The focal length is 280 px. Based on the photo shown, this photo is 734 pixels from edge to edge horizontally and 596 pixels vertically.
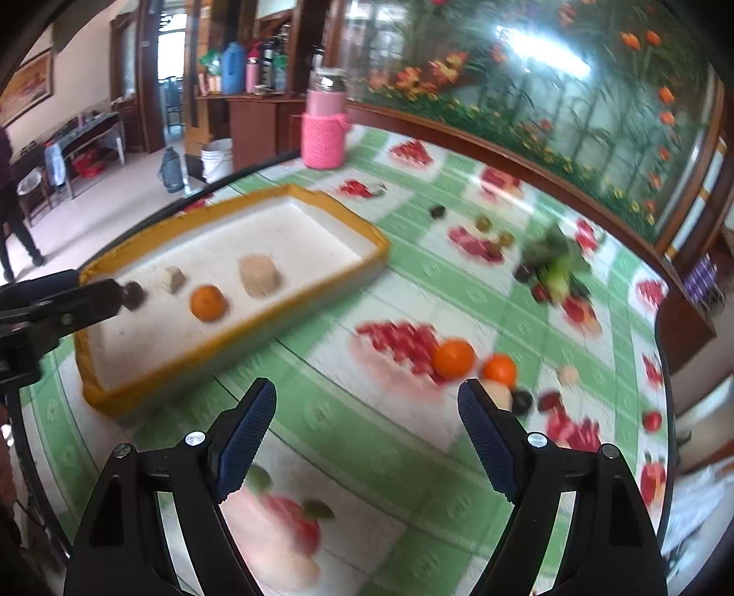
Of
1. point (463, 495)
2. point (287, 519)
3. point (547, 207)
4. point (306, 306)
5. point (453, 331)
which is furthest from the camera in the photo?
point (547, 207)

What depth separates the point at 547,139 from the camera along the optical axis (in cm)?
84.2

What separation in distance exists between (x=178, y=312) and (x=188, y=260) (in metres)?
0.074

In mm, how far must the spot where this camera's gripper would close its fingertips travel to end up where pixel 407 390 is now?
95

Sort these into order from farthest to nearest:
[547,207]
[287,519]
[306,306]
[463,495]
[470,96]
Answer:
[470,96], [547,207], [306,306], [463,495], [287,519]

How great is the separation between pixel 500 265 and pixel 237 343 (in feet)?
1.072

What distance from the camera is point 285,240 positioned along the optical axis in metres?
0.308

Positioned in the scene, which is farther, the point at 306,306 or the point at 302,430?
the point at 306,306

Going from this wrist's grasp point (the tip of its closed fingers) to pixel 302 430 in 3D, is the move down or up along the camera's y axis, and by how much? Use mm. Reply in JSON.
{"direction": "down", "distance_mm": 51}

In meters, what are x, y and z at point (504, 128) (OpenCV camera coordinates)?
(0.594, -0.754, 0.916)

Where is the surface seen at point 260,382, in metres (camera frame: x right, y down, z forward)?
(-0.042, 0.031, 0.107)

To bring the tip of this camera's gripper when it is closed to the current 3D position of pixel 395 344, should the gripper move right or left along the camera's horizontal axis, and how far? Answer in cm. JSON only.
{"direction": "right", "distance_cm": 2.5}

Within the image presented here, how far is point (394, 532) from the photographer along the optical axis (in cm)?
14.0

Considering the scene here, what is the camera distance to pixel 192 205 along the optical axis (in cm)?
33.7

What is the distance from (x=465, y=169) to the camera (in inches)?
18.40

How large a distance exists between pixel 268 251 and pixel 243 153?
154.7 cm

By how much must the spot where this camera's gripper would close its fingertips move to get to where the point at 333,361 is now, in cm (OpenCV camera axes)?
(-2.6, 0.8, 9.1)

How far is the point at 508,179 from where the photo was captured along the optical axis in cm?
43.4

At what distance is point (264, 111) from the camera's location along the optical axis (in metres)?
1.141

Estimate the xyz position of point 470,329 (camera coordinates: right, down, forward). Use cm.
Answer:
(10.4, 2.3, 26.3)

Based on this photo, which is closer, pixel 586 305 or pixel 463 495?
pixel 463 495

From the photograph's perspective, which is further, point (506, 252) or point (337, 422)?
point (506, 252)

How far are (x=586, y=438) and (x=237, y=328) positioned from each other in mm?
329

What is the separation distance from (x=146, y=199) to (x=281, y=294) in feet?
7.708

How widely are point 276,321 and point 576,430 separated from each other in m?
0.295

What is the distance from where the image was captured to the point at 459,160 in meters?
0.468

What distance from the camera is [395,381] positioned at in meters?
0.217
